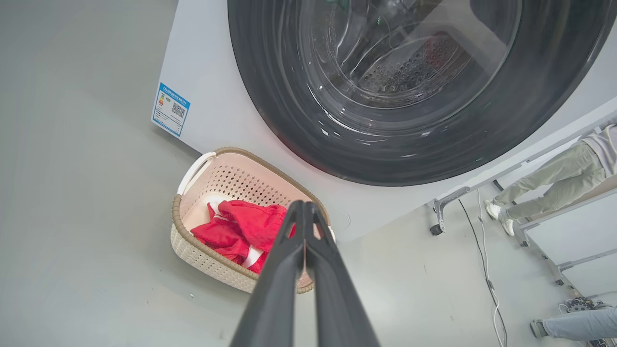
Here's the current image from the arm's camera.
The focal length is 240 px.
camera-to-spot at pixel (471,247) distance (cm) = 131.4
depth reading for the red clothes at (236,232) (cm) = 39.9
the spot at pixel (471,247) to the spot at pixel (142,277) straight line (cm) = 154.1
deeper of the spot at pixel (101,127) and the spot at pixel (233,278) = spot at pixel (101,127)
closest to lens, the spot at pixel (142,277) or the spot at pixel (443,305) = spot at pixel (142,277)
depth reading for the spot at pixel (360,38) (cm) = 36.1
the spot at pixel (473,203) distance from lens (cm) = 181.3
